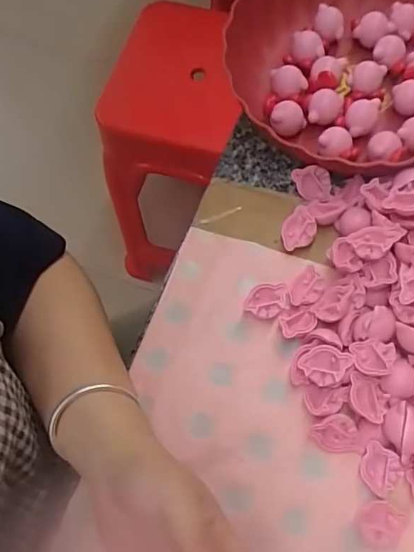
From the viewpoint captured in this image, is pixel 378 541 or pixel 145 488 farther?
pixel 378 541

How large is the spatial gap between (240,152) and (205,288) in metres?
0.14

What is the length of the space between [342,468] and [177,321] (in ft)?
0.55

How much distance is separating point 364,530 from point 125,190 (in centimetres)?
76.8

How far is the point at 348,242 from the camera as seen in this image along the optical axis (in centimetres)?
37.5

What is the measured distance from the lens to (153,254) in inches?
42.49

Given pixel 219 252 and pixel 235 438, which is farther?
pixel 219 252

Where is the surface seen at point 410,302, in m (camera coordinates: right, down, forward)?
(0.141, 0.018, 0.333)

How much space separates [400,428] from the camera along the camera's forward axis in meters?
0.31

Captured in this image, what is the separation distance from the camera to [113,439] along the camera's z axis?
312 mm

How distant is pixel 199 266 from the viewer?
407mm

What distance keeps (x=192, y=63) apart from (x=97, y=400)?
650mm

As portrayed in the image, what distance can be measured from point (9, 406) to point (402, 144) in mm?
360

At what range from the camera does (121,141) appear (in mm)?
853

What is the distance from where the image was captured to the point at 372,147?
16.58 inches

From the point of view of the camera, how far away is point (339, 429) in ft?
1.10

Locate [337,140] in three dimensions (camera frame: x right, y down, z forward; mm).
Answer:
(110, -112, 424)

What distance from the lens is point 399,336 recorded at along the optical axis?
33.0 cm

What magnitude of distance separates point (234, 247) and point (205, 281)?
3.7cm

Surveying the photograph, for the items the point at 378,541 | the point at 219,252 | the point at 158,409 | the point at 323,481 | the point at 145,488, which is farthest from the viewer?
the point at 219,252

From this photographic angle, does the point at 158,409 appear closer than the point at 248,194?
Yes

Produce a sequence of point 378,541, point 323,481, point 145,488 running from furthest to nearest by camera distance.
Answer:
1. point 323,481
2. point 378,541
3. point 145,488

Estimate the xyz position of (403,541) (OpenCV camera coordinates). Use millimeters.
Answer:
(135, 182, 312)
